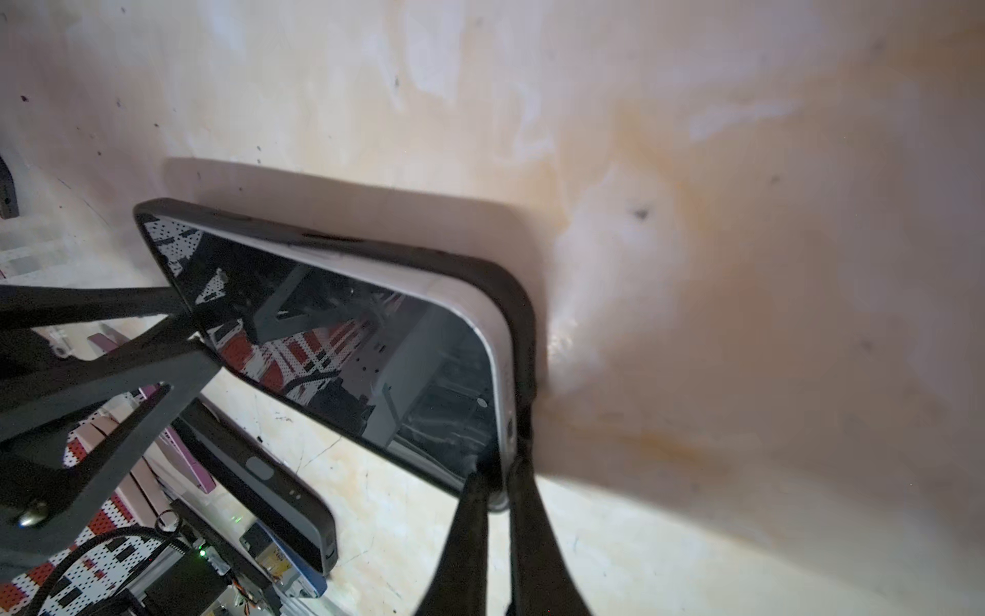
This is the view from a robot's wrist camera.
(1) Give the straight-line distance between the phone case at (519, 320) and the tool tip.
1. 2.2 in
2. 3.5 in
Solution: 1
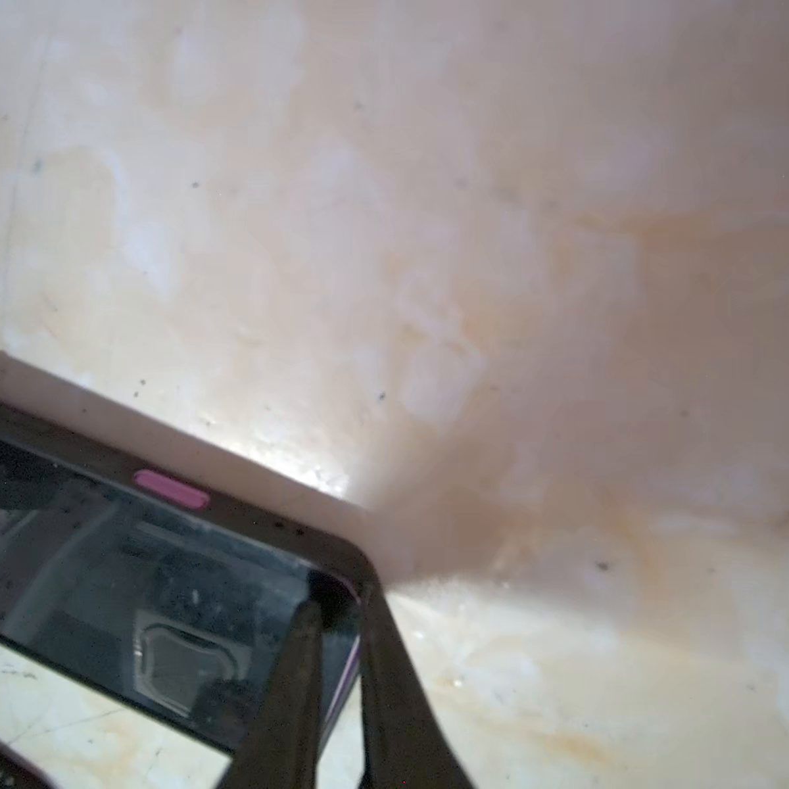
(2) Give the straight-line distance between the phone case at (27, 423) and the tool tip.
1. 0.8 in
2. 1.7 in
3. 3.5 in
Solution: 3
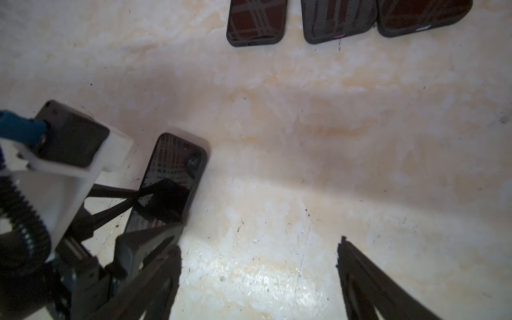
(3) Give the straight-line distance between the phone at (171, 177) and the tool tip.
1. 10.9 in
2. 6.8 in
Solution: 2
